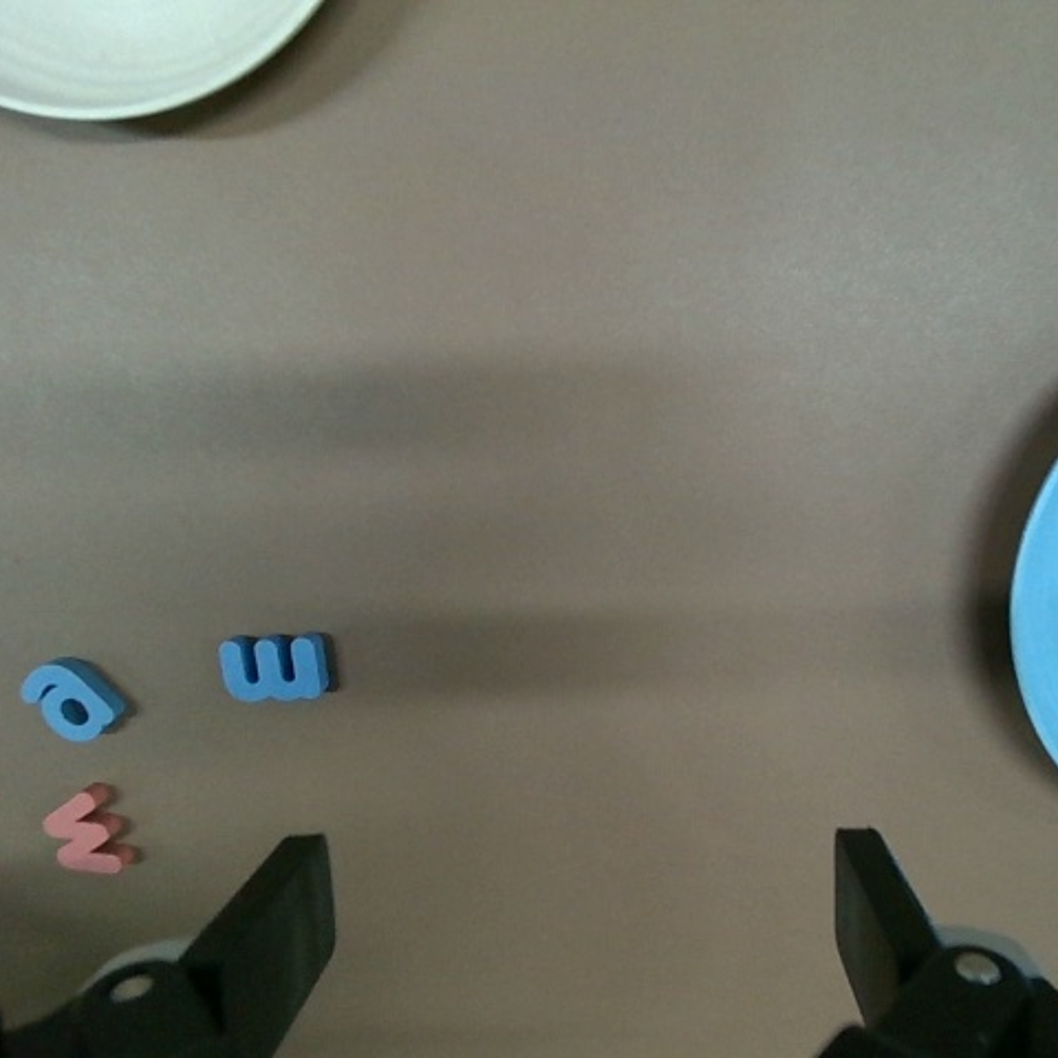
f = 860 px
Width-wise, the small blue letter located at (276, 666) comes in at 2.4 cm.
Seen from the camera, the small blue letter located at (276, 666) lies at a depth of 31.3 cm.
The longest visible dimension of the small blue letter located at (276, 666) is 4.0 cm.
